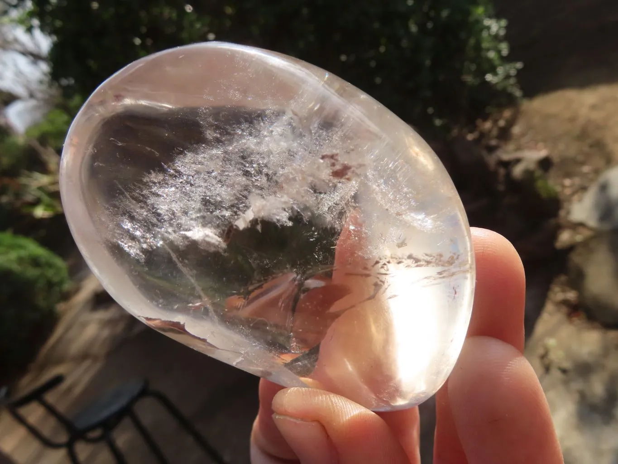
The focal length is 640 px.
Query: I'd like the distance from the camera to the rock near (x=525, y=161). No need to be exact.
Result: Approx. 2.3 metres
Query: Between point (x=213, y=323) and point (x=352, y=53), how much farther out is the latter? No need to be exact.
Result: Approx. 1.3 metres
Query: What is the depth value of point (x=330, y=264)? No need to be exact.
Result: Approx. 0.9 metres
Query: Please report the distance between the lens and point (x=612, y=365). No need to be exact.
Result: Approx. 1.7 metres
